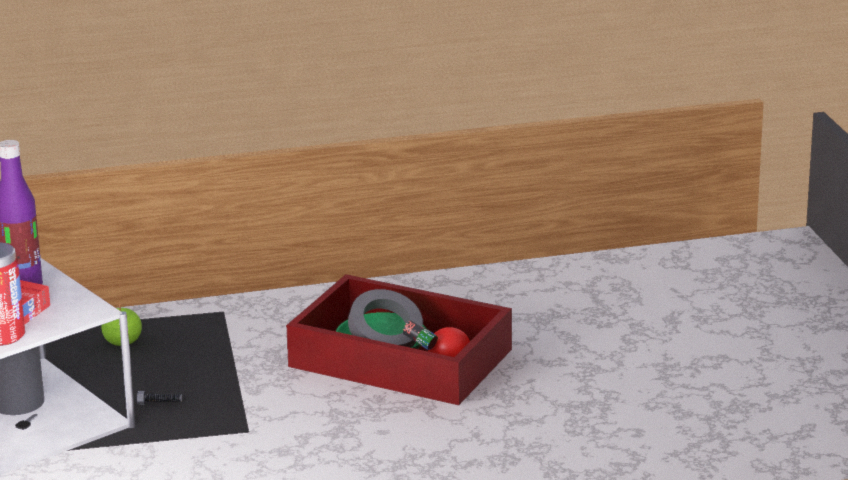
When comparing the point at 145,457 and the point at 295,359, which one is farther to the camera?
the point at 295,359

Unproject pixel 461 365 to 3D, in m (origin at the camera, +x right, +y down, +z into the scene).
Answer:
(0.057, 0.192, 3.390)

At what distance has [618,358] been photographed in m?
3.539

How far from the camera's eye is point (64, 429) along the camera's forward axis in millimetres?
3348

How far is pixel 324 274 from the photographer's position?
13.516 ft

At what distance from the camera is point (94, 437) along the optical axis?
3.328 m

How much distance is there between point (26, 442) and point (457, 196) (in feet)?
3.623

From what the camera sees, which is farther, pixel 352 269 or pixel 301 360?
pixel 352 269

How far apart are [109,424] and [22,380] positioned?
0.488ft

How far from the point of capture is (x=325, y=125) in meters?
6.677

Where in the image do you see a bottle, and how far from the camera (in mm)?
[18, 214], 3297 mm

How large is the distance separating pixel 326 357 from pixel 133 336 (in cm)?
33.0

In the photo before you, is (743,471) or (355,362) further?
(355,362)

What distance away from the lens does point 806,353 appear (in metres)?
3.544

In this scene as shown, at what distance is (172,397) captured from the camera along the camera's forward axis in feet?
11.218

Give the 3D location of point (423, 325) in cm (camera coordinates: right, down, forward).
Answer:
(-0.1, 13.7, 356.9)

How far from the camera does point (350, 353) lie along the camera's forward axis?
3.463 meters

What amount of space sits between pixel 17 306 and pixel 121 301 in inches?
34.03
